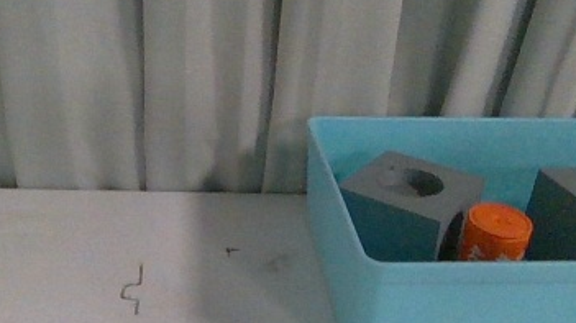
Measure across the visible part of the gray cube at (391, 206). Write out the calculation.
Physical size ≈ 9.0 cm
Edge pixels: (343, 193), (458, 226)
Size in pixels = √((458 - 343)² + (226 - 193)²) = 120 px
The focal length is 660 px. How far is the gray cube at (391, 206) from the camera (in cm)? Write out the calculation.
Depth = focal length · physical size / size in pixels = 660 · 9.0 / 120 = 49.5 cm
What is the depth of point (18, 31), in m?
0.572
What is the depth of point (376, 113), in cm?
62.8
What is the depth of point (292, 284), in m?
0.554
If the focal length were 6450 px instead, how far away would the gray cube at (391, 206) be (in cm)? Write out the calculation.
Depth = focal length · physical size / size in pixels = 6450 · 9.0 / 120 = 483.8 cm
